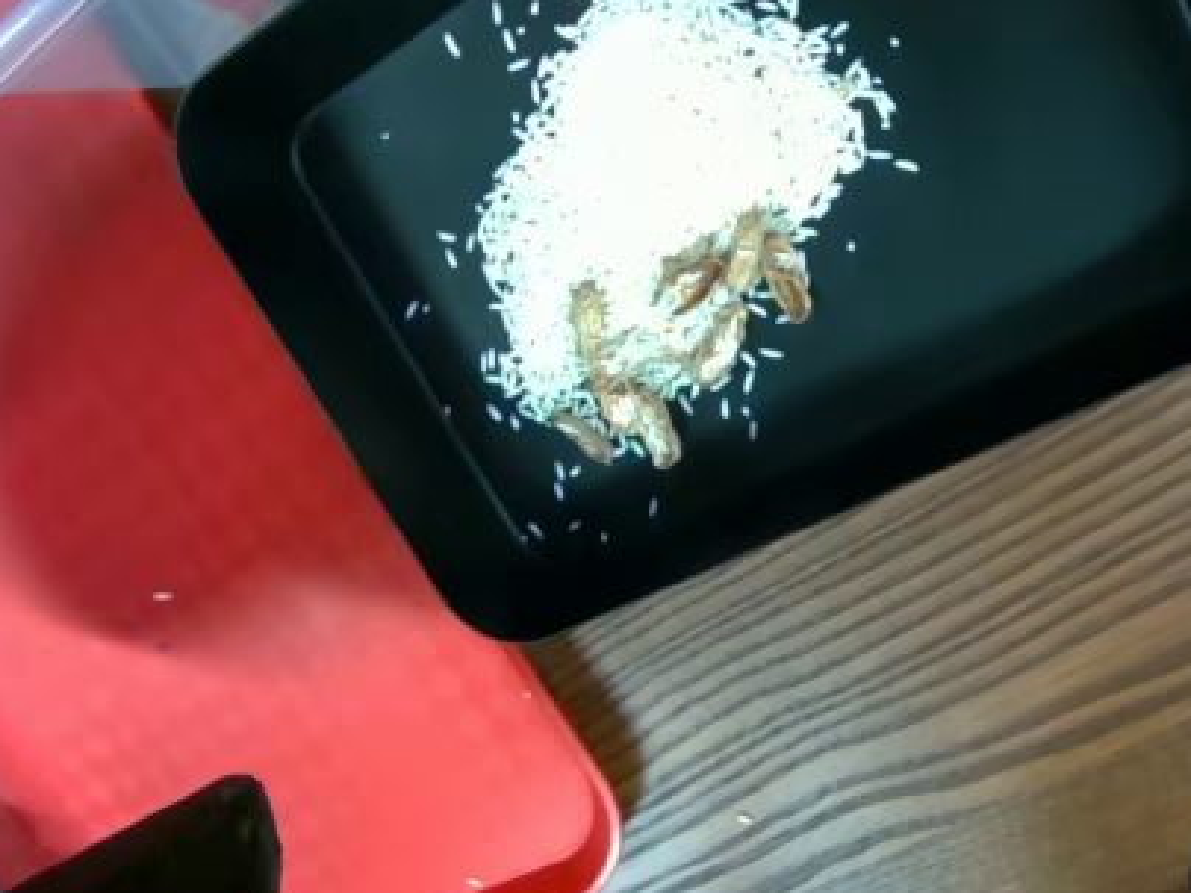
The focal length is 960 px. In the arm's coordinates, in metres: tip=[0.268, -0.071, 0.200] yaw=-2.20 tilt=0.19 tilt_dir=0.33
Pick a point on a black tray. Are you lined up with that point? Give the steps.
Black tray: at (1118, 225)
Going straight down, the gripper lands at: (846, 377)
Error right in the image ≈ 0.073 m
Error up in the image ≈ 0.047 m
Image right, in the arm's axes = (cos(yaw), sin(yaw)) = (cos(-2.20), sin(-2.20)) = (-0.589, -0.808)
Image up, in the arm's axes = (-sin(yaw), cos(yaw)) = (0.808, -0.589)
Move = error right × image right + error up × image up = 0.073 × (-0.589, -0.808) + 0.047 × (0.808, -0.589) = (-0.005, -0.087) m
Target = tip + move = (0.268, -0.071) + (-0.005, -0.087) = (0.263, -0.158) m
Length of the move = √((-0.005)² + (-0.087)²) = 0.087 m
Lined up (within 0.02 m)? 0.087 ≥ 0.02, so no
